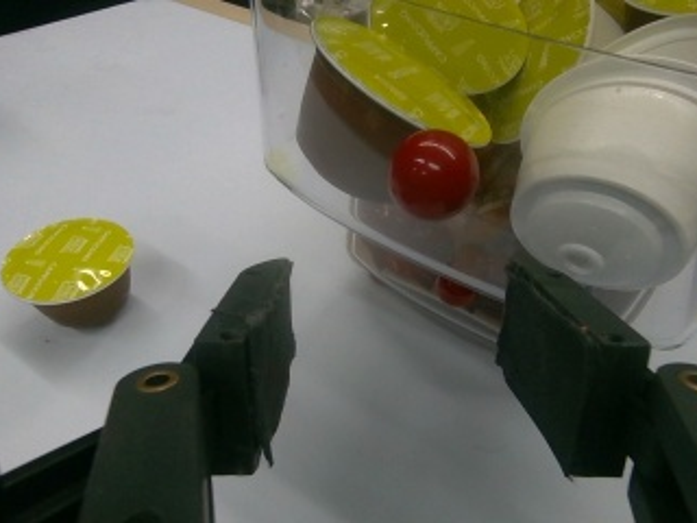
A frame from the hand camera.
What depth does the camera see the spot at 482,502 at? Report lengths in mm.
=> 181 millimetres
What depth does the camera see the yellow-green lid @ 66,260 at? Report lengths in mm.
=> 206 millimetres
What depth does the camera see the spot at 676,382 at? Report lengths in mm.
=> 64 millimetres
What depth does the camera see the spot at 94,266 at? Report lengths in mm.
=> 205 millimetres
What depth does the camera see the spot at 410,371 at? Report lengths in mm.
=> 220 millimetres
